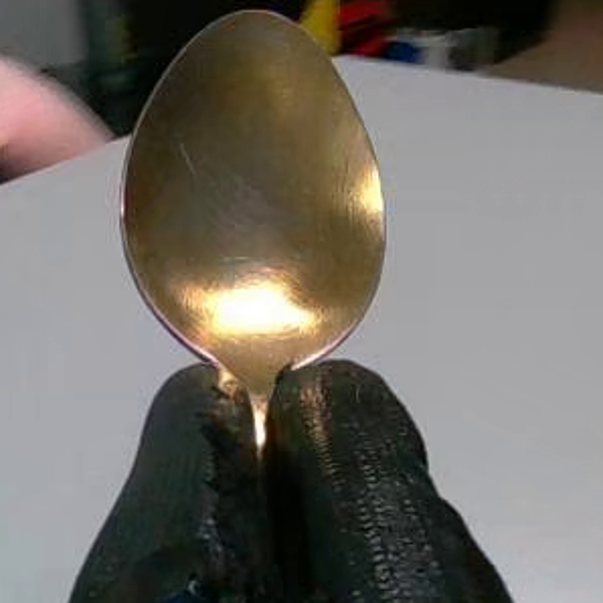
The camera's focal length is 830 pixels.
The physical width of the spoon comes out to 4 cm.
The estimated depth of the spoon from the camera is 12 cm.
